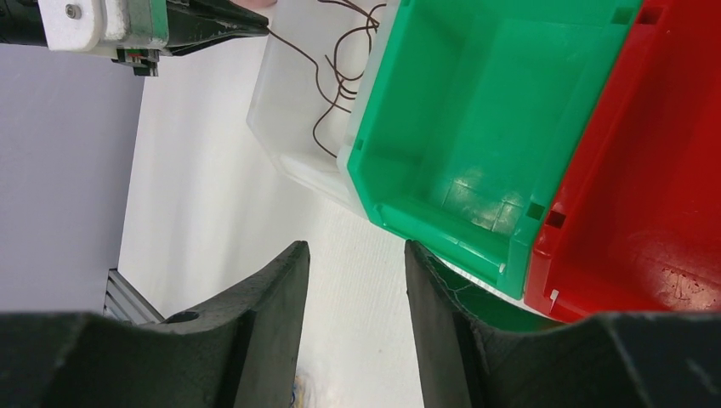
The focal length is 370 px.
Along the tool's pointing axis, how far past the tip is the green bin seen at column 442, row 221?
6.8 cm

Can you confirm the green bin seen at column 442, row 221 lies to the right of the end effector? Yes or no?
Yes

